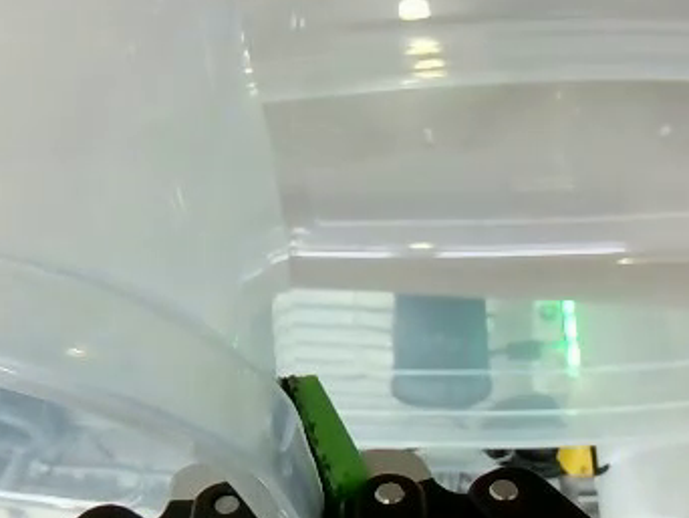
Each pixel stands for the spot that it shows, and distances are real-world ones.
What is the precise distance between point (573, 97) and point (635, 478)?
0.981 ft

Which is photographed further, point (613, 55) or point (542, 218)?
point (542, 218)

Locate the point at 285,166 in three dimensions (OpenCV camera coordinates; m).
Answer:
(-0.027, -0.043, 0.340)

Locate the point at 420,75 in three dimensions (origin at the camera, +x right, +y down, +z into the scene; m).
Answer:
(0.032, -0.076, 0.296)

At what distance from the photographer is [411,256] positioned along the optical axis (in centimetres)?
38.3

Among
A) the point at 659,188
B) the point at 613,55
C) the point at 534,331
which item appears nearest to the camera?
the point at 613,55

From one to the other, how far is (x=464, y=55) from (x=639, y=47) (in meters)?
0.074

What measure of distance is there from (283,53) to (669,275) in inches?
9.71

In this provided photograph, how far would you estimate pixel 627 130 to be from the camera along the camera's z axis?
31.3cm

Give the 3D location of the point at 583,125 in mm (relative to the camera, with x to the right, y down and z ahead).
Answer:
(108, -59, 313)

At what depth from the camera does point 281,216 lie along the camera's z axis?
1.193ft

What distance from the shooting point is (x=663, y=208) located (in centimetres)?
34.8

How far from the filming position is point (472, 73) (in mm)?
293

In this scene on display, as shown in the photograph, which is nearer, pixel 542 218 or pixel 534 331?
pixel 542 218

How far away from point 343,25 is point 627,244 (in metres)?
0.193

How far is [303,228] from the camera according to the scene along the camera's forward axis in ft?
1.221

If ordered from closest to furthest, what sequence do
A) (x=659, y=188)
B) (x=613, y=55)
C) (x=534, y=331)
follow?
(x=613, y=55) < (x=659, y=188) < (x=534, y=331)

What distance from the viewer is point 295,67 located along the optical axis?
0.973ft

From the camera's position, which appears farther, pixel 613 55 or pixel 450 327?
pixel 450 327

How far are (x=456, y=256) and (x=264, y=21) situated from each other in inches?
6.49

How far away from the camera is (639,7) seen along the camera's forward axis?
267mm

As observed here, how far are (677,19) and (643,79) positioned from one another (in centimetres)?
3.1

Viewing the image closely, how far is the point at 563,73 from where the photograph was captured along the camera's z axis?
0.288 metres
